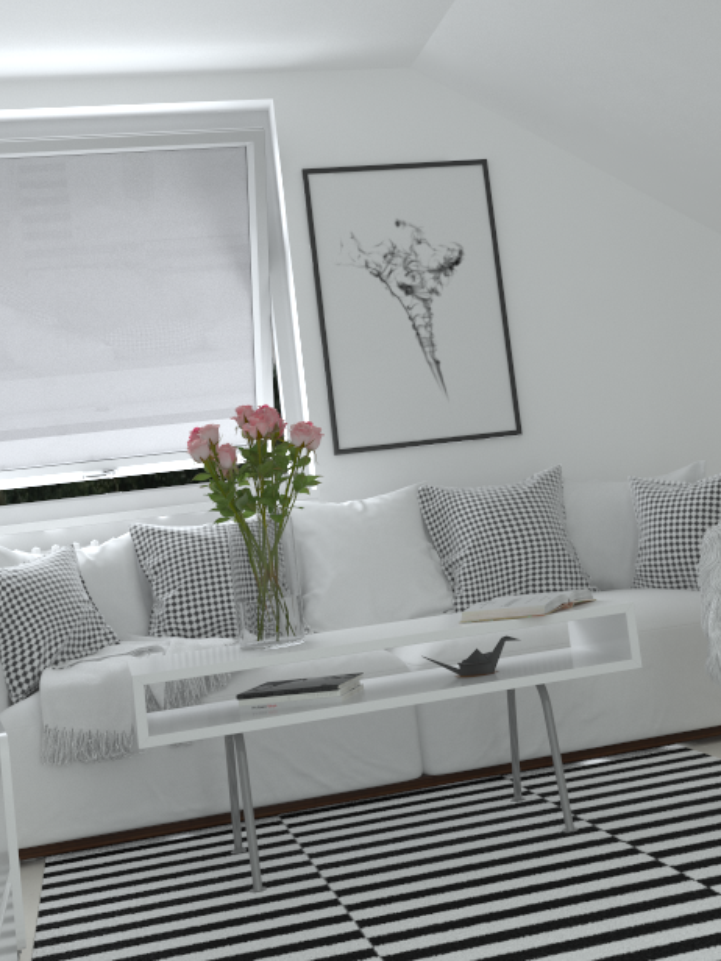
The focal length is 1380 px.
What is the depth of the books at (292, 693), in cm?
337.3
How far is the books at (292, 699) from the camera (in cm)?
337.0
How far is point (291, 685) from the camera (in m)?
3.375
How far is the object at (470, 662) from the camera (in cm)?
348.0
